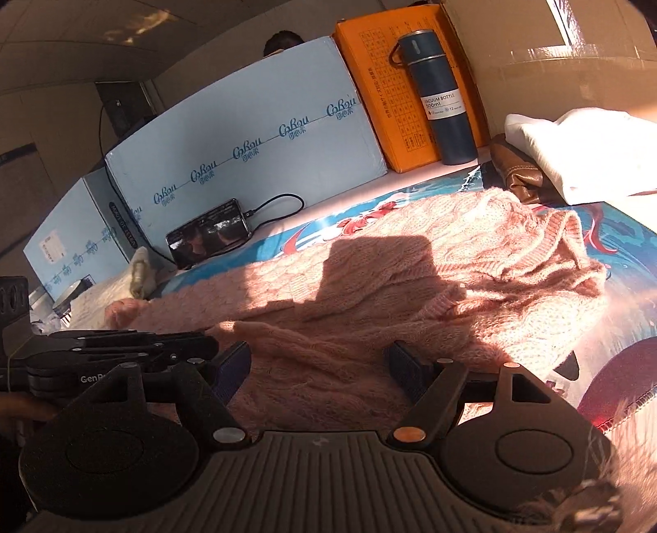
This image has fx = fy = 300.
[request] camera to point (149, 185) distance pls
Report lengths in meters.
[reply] 0.50 meters.
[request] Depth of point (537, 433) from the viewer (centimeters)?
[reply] 5 centimeters.
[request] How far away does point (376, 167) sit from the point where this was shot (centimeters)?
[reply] 53 centimeters.
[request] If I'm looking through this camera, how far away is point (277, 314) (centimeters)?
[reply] 26 centimeters.
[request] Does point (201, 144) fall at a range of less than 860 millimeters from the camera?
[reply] Yes.
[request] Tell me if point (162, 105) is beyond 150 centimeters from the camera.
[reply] Yes.
